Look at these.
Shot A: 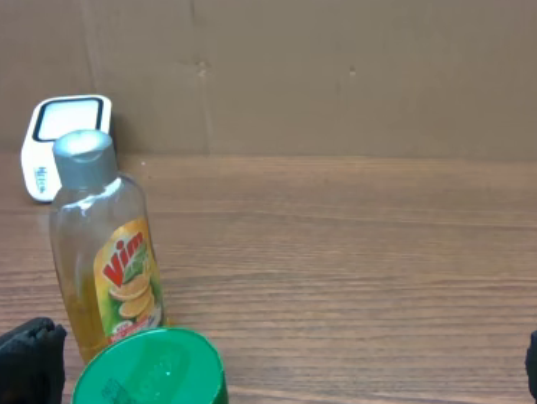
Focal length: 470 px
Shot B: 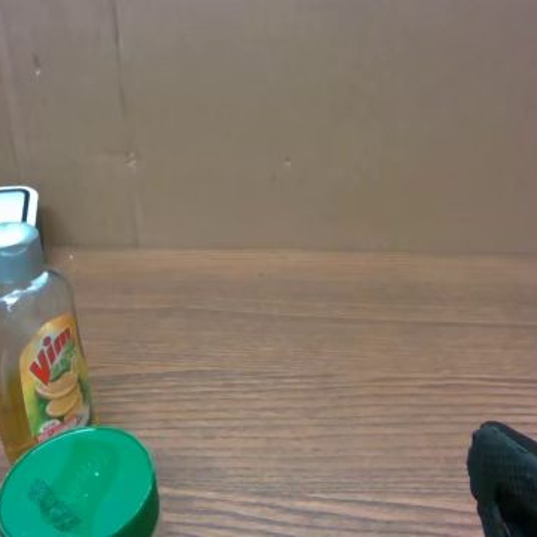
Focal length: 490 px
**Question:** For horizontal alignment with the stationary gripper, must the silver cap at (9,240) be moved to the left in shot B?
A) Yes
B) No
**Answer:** B) No

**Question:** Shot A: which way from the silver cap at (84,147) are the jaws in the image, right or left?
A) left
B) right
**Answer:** B) right

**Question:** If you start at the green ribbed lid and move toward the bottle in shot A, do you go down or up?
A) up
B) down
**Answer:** A) up

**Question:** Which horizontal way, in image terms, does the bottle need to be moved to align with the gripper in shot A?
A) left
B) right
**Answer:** B) right

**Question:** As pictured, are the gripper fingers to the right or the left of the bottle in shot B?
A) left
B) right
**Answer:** B) right

